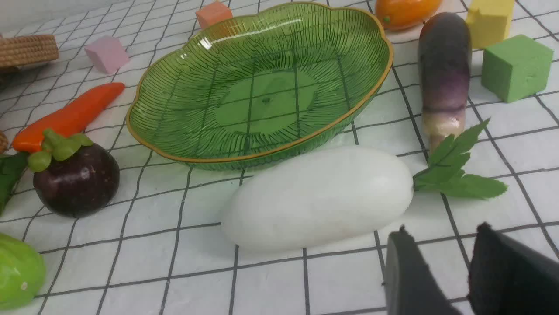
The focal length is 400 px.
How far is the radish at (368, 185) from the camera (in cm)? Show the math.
Actual size ~ 15.6 cm
Endpoints: (221, 220), (464, 163)
Size in the image = sqrt((464 - 221)**2 + (220 - 163)**2) = 250 px
Depth = focal length * actual size / size in the image = 400 * 15.6 / 250 = 25.0 cm
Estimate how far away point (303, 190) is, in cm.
23.5
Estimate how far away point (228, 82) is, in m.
0.43
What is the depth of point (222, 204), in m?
0.31
